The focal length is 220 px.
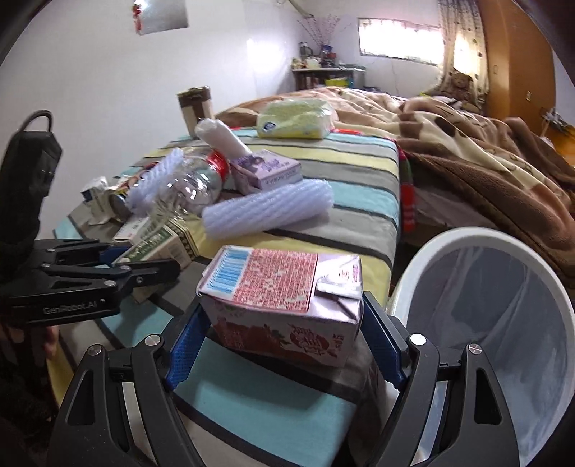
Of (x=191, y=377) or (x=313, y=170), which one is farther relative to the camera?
(x=313, y=170)

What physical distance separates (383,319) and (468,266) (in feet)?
0.556

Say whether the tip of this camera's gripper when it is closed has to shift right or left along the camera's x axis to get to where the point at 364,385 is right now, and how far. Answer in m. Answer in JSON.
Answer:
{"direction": "right", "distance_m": 0.044}

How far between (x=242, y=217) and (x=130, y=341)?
0.433 ft

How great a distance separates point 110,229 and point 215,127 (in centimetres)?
19.7

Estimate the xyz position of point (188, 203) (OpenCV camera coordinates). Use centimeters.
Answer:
(-8.4, -3.2, 18.5)

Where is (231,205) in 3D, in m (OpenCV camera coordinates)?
(-0.040, -0.027, 0.173)

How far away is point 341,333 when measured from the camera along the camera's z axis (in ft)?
0.276

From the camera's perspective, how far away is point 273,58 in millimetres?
1640

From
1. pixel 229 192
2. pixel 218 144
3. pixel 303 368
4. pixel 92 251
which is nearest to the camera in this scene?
pixel 303 368

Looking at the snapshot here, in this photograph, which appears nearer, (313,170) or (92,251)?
(92,251)

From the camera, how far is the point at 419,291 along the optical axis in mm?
141

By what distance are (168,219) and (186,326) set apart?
124mm

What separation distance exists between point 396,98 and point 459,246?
137.7cm

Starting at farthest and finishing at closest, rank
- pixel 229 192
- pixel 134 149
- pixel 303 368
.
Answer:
pixel 134 149 > pixel 229 192 > pixel 303 368

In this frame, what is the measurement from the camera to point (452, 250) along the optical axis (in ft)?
0.488

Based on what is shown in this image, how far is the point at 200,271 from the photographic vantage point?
0.167 metres

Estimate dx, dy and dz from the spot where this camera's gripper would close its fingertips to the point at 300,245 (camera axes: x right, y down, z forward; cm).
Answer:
(1.4, -3.1, 4.6)

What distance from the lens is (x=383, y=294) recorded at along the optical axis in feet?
0.441

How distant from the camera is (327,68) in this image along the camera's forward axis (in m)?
1.776

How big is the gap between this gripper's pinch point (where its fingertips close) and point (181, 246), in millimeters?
93

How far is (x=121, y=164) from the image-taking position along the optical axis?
100.2cm

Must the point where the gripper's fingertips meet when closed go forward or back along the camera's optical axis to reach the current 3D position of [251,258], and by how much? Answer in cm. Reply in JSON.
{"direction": "back", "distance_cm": 2.6}

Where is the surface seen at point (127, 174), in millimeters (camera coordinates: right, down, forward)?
(-350, -145, 397)

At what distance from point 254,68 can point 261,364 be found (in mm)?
2142

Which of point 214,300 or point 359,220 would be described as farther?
point 359,220

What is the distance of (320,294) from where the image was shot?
3.49 inches
